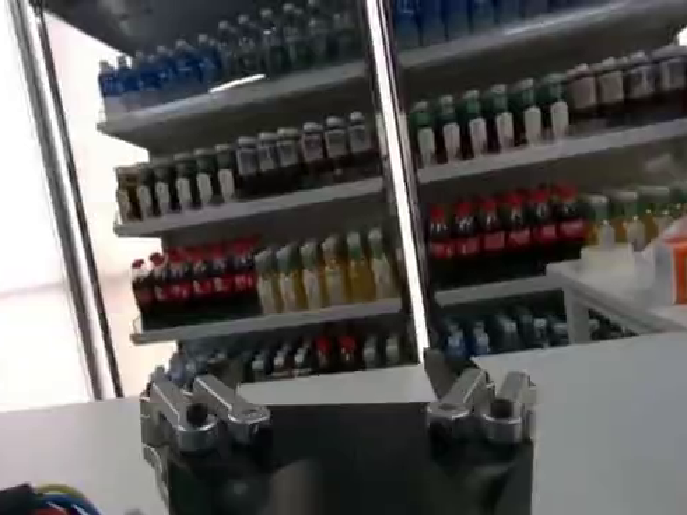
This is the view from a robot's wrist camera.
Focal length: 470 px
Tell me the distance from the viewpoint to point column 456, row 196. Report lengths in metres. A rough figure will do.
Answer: 1.55 m.
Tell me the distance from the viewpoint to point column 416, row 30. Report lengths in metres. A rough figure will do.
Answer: 1.36 m.
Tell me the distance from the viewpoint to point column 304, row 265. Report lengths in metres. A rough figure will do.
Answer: 1.41 m.
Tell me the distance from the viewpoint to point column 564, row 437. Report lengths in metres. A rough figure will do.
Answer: 0.40 m.
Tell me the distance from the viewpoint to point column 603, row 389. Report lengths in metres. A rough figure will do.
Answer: 0.47 m.
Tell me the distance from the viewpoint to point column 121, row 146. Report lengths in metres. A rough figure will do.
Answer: 2.10 m.
